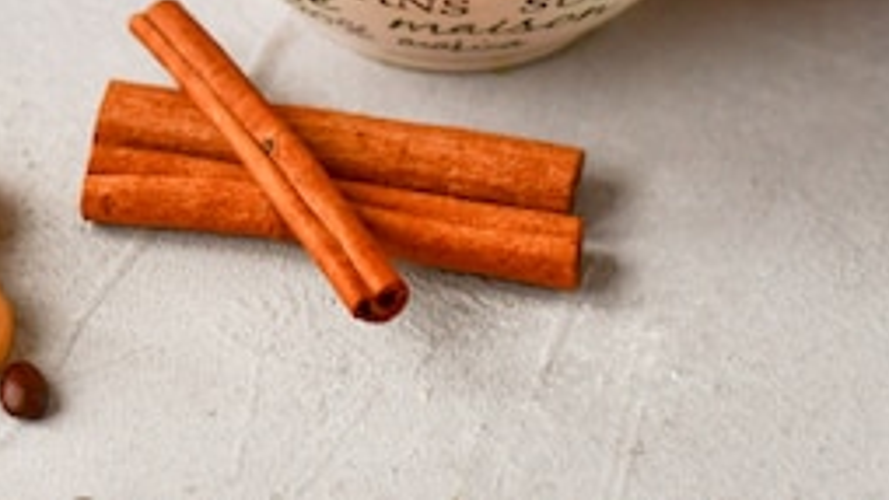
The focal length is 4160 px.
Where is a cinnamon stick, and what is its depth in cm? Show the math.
Location: (379, 208)
Edges: (85, 180), (582, 253)
Span in the image = √((582 − 85)² + (253 − 180)²) = 502 px
Physical span ≈ 7.6 cm
Depth = focal length × physical span / span in the image = 4160 × 7.6 / 502 = 63.0 cm
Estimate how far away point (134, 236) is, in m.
0.63
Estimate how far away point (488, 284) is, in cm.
62.7
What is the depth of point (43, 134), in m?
0.65
